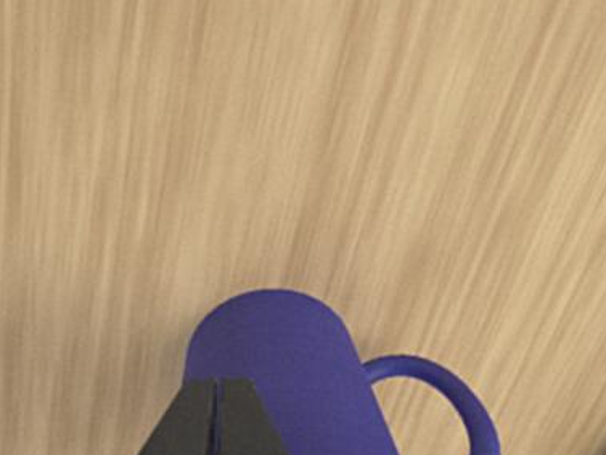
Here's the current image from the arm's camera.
1. At what distance from the camera does the mug at 346,438 appear?
14.1 centimeters
2. At what distance from the camera does pixel 491,442 appear?
16.4 centimeters
3. At what distance from the camera does pixel 338,365 appear?
17.8 centimeters
4. At what distance from the camera does pixel 137,434 appear?
24.1 centimeters
